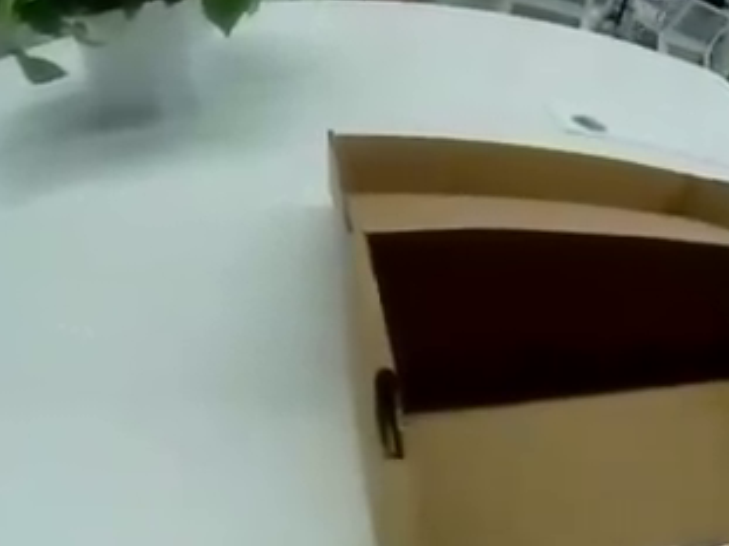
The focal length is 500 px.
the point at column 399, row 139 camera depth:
0.324 metres
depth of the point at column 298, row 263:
0.304 metres
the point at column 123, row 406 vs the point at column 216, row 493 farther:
the point at column 123, row 406
